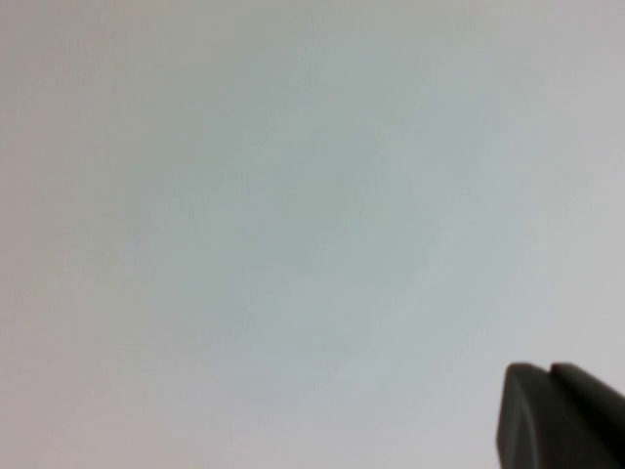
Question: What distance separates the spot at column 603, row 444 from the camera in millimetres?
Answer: 82

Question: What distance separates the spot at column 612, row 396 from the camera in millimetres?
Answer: 98

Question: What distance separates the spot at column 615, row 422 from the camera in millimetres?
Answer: 88

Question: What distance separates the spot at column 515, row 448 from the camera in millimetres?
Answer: 105

